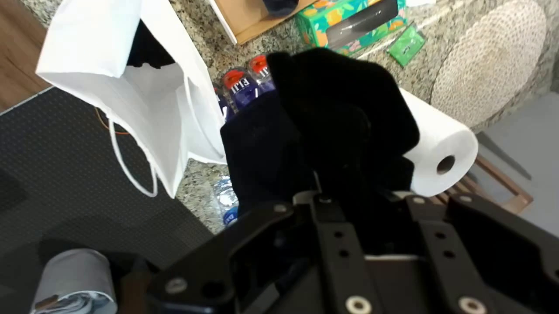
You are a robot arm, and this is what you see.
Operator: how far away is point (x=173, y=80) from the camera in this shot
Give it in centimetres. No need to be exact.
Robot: 67 cm.
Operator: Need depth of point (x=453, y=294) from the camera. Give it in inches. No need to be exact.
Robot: 3 in.
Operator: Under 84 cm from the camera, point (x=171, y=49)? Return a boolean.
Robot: True
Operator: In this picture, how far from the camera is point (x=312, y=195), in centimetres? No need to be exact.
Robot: 13 cm.
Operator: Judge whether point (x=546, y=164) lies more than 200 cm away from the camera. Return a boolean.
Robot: False
